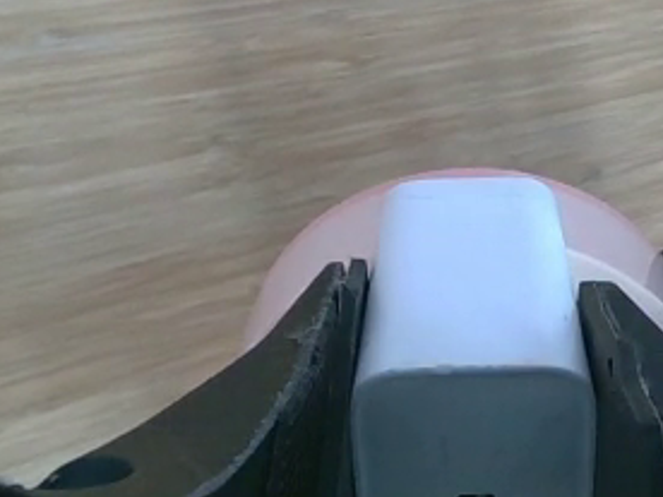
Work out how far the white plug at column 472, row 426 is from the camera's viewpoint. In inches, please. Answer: 4.6 inches
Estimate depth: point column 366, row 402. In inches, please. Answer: 4.6 inches
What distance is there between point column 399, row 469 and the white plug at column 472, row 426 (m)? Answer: 0.011 meters
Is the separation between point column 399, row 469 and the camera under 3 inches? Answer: no
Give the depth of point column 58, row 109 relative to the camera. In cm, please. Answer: 28.4 centimeters
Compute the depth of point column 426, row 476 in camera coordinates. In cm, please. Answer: 11.9 centimeters
